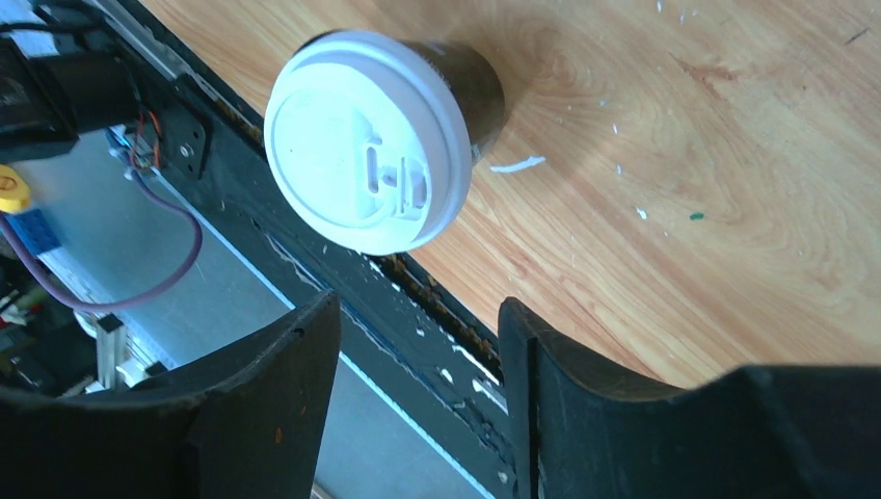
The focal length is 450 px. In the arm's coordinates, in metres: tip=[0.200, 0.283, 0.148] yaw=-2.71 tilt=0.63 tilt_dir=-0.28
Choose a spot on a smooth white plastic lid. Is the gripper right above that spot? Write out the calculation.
Smooth white plastic lid: pixel (368, 148)
Where the gripper would land: (542, 181)
Gap right in the picture: about -0.038 m
Gap up in the picture: about 0.040 m
Picture right, in the arm's axes = (cos(yaw), sin(yaw)) = (cos(-2.71), sin(-2.71)) = (-0.908, -0.418)
Picture up, in the arm's axes = (-sin(yaw), cos(yaw)) = (0.418, -0.908)
Move = gap right * picture right + gap up * picture up = -0.038 * (-0.908, -0.418) + 0.040 * (0.418, -0.908) = (0.051, -0.020) m
Target = tip + move = (0.200, 0.283) + (0.051, -0.020) = (0.251, 0.263) m
Length of the move = sqrt(0.051^2 + (-0.020)^2) = 0.055 m
Lined up (within 0.02 m)? 0.055 >= 0.02, so no
